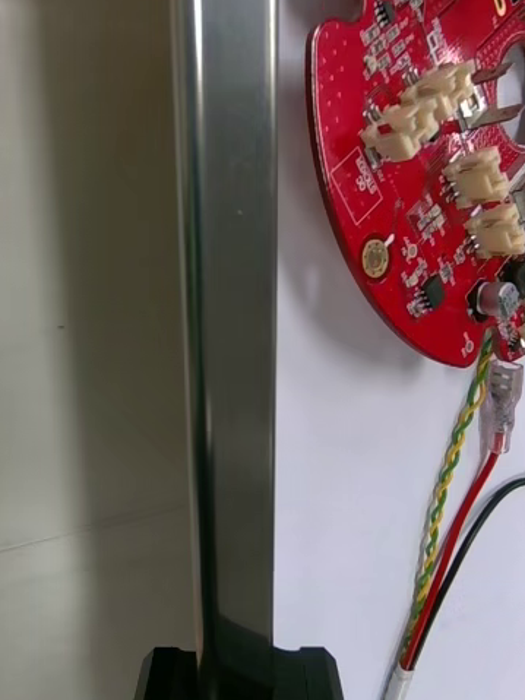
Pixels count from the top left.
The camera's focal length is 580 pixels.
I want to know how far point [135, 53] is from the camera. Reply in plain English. Roughly 10.2 cm from the viewpoint.
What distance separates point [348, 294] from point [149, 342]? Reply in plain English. Looks like 5.2 cm.
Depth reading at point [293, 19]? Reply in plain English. That's 11.7 cm.
